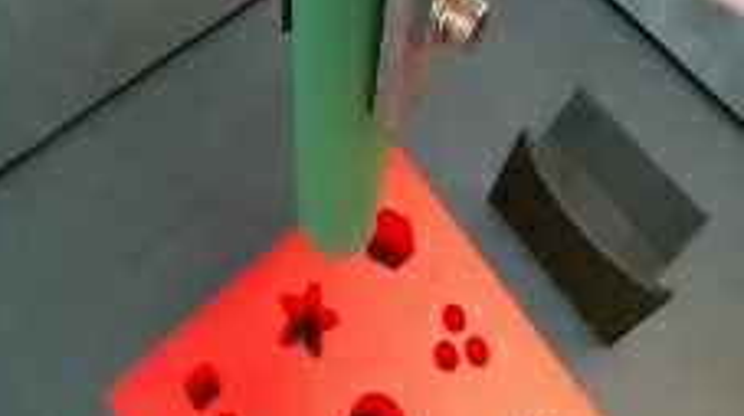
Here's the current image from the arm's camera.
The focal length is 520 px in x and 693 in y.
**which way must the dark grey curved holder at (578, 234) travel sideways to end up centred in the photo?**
Left.

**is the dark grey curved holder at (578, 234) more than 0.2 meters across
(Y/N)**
N.

